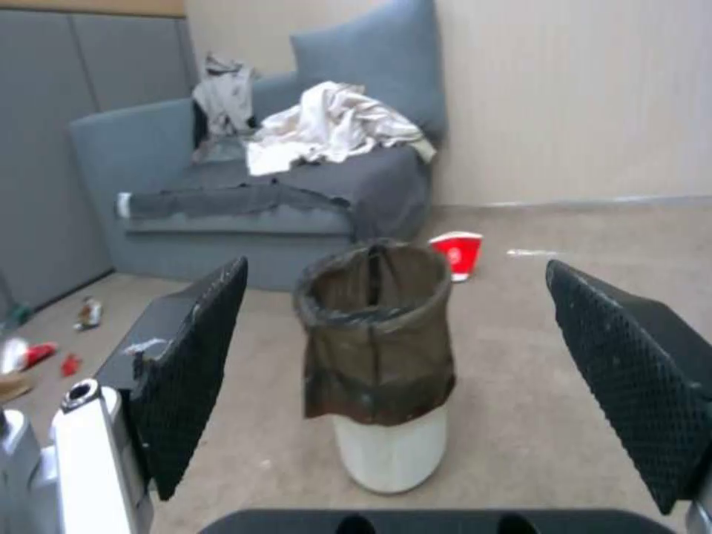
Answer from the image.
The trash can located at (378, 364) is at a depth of 49 cm.
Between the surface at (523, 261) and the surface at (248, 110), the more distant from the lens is the surface at (248, 110).
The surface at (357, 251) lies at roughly 68 cm from the camera.
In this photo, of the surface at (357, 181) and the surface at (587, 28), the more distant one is the surface at (587, 28).
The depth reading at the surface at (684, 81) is 120 cm.
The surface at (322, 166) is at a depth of 124 cm.
